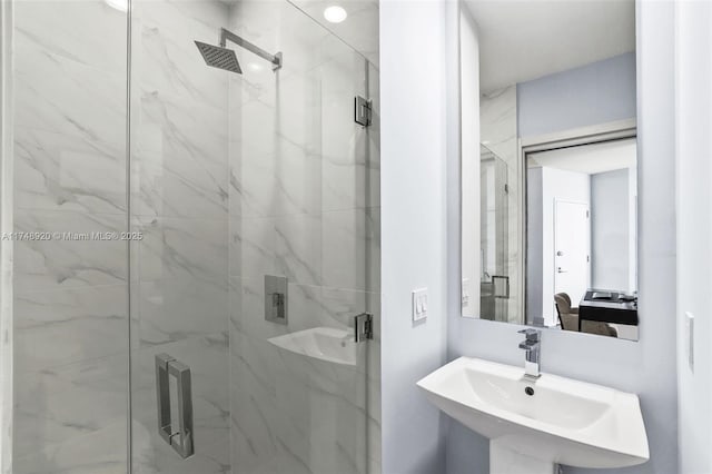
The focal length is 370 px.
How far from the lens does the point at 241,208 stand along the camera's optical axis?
0.99 m

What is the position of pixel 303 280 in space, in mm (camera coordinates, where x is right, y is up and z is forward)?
(-166, -138, 1159)

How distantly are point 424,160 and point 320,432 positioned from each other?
1081 mm

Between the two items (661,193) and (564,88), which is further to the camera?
(564,88)

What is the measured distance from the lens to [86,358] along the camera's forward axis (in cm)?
78

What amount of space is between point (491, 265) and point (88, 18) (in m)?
1.53

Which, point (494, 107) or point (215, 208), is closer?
point (215, 208)

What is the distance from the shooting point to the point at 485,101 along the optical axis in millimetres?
1598

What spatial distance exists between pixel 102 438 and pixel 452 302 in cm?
131

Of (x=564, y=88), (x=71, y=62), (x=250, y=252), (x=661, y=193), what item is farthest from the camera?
(x=564, y=88)

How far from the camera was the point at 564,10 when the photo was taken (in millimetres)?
1431

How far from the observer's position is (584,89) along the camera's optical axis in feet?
4.55

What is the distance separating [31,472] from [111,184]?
602 mm

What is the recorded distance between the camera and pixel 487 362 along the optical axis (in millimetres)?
1522

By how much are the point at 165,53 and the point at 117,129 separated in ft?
0.70

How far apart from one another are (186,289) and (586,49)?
160 centimetres

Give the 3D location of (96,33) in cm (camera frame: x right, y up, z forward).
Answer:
(-55, 43, 78)

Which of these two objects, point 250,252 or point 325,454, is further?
point 325,454

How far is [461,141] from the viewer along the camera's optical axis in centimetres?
165

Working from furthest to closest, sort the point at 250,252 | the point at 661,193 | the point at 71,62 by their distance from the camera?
the point at 661,193, the point at 250,252, the point at 71,62

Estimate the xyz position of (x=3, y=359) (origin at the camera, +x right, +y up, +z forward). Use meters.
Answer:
(-0.68, -0.24, 0.71)

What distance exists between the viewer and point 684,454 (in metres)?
1.06

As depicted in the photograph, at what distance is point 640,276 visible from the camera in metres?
1.25
